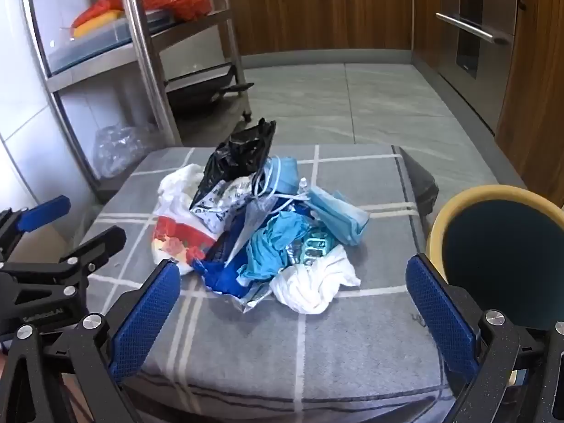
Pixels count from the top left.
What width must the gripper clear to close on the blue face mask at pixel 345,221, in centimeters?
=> 3.6 cm
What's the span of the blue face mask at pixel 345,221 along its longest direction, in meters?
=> 0.079 m
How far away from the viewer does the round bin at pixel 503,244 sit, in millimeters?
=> 345 mm
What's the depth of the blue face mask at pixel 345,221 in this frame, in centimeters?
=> 30.2 cm
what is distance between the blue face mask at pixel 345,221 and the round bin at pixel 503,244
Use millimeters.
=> 280 mm
